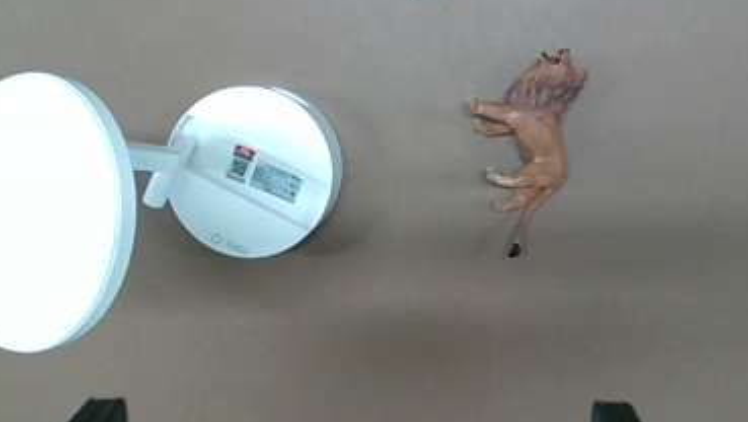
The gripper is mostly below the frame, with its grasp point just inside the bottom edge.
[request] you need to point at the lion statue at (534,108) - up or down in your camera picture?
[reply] Up.
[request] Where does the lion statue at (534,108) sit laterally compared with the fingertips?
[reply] Right 9.2 centimeters.
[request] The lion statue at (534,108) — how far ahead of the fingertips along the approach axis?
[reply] About 37.0 centimeters.
